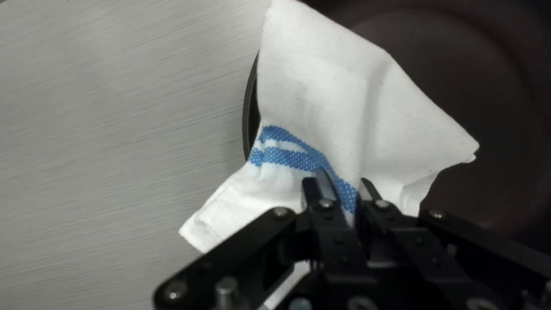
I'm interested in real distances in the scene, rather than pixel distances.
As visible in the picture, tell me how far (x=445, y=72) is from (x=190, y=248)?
1.133ft

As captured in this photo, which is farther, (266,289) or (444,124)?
(444,124)

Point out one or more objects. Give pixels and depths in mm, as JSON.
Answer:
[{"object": "white towel", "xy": [318, 94], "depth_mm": 160}]

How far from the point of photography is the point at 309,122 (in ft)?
0.547

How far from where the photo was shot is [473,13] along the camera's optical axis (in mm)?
289

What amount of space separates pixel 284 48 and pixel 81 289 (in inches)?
18.05

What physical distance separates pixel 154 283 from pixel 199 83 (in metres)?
0.264

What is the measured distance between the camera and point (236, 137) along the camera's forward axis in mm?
359

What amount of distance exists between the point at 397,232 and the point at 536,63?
0.279 m

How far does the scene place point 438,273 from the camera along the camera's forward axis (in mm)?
85

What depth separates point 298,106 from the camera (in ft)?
0.551

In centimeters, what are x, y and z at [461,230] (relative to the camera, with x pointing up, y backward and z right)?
(-2.6, -11.3, 6.6)

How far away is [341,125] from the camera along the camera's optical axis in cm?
15.5

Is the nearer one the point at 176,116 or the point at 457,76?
the point at 457,76

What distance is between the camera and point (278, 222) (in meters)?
0.115

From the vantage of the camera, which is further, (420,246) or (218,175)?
(218,175)

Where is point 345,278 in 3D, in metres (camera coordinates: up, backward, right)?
(-0.031, -0.081, 0.018)

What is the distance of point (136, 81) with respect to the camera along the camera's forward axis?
37.2cm
